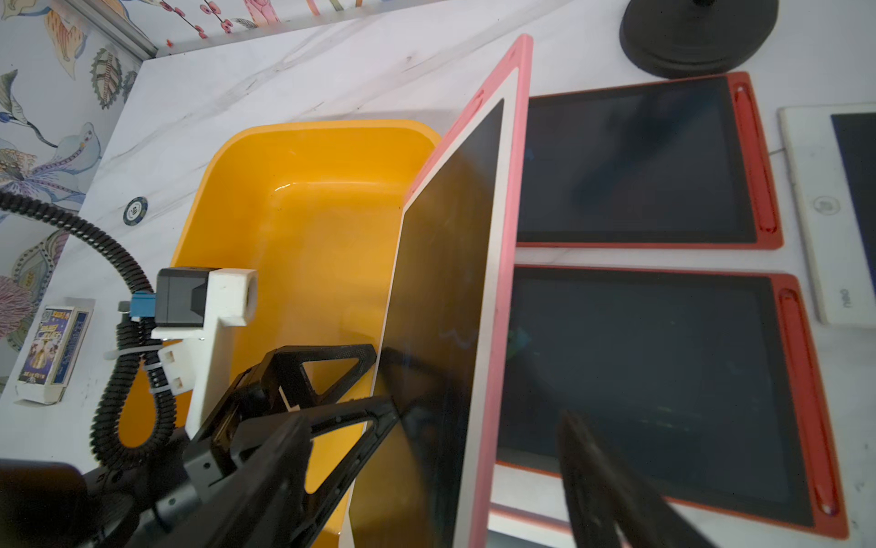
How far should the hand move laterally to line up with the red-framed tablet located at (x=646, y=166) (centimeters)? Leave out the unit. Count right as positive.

18.1

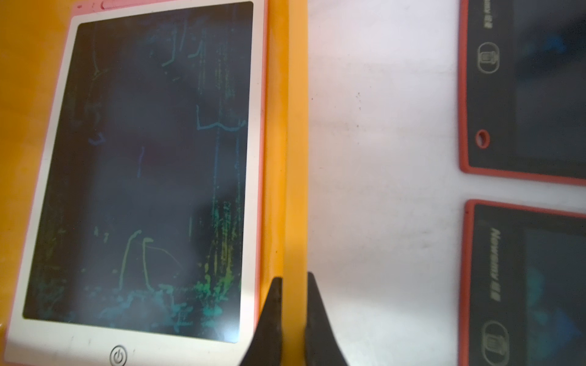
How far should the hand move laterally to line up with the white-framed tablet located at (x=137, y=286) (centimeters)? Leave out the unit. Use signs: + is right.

-9.9

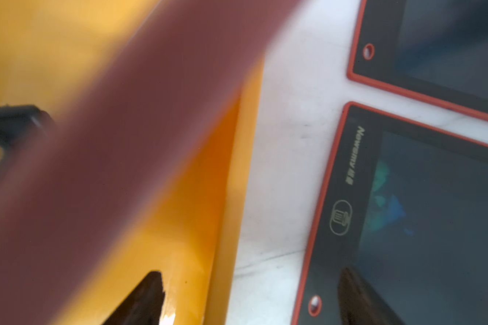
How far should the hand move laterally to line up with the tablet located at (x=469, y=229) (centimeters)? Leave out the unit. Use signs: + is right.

14.1

